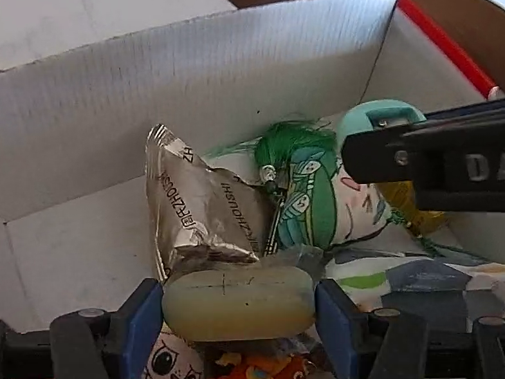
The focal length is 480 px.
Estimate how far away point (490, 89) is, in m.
0.237
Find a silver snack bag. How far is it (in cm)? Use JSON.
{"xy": [206, 217], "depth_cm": 24.3}
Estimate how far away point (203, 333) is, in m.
0.137
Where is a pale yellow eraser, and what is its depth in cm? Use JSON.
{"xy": [235, 304], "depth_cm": 13.5}
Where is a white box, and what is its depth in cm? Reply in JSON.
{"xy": [42, 145], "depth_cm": 24.6}
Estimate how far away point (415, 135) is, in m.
0.105
